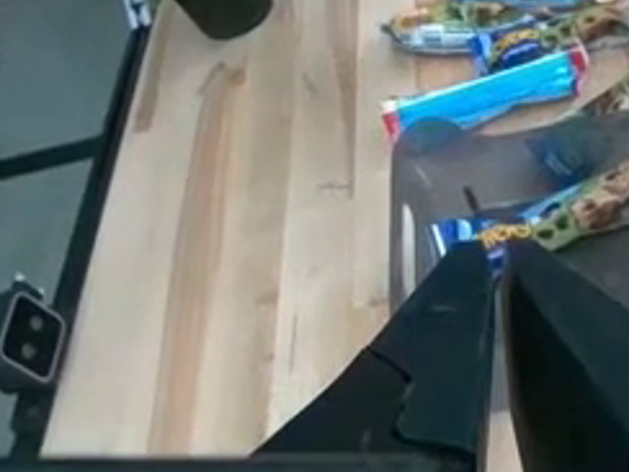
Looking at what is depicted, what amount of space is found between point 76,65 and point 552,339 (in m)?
2.281

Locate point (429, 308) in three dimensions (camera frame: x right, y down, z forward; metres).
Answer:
(0.012, 0.007, 0.084)

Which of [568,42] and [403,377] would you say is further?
[568,42]

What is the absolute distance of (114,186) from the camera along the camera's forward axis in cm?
62.4

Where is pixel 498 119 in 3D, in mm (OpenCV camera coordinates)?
(116, -72, 513)

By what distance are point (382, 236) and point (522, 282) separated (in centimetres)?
41.4

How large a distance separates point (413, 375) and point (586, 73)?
0.475m

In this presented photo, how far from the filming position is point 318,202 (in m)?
0.540

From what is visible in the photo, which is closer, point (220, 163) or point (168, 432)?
point (168, 432)

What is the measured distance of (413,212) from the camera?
436 mm

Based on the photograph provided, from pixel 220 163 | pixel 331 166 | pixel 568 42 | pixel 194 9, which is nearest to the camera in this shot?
pixel 568 42

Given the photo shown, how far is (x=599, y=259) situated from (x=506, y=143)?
0.295 ft

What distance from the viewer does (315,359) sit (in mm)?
477

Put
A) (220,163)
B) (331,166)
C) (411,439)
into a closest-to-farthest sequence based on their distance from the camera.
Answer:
(411,439)
(331,166)
(220,163)

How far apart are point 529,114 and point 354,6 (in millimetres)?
196

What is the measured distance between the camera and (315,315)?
1.621 ft

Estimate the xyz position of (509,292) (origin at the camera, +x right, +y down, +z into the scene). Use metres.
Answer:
(0.022, 0.006, 0.094)

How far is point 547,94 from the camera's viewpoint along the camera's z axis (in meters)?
0.497

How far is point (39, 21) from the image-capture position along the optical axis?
7.933 feet

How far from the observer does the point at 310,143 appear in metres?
0.572

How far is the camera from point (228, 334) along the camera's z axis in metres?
0.510

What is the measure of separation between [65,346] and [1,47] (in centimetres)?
208.1

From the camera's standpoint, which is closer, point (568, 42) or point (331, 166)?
point (568, 42)
